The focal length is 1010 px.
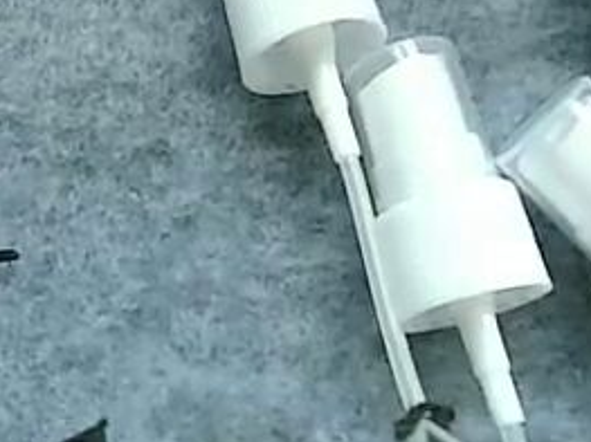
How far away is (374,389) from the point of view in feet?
0.535

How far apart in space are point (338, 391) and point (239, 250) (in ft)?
0.092

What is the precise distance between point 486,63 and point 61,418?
0.298ft

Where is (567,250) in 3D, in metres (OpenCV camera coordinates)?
(0.042, 0.005, 0.170)

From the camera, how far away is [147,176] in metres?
0.171

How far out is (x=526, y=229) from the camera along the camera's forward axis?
153 mm

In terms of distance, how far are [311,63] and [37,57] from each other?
0.164 ft

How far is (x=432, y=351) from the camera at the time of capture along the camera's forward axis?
0.165 m

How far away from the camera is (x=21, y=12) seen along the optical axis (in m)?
0.178

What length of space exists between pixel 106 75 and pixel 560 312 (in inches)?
3.31

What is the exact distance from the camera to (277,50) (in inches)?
6.23

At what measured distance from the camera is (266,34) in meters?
0.157

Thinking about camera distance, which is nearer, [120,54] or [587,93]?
[587,93]

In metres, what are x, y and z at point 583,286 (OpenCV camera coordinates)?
(0.044, 0.011, 0.168)

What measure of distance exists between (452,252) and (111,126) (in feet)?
0.204

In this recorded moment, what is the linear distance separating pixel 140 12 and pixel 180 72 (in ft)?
0.044

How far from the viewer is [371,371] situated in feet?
0.537

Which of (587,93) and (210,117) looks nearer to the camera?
(587,93)

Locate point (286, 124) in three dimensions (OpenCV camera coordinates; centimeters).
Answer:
(-0.2, -1.6, 17.4)

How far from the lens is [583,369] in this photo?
0.541 feet
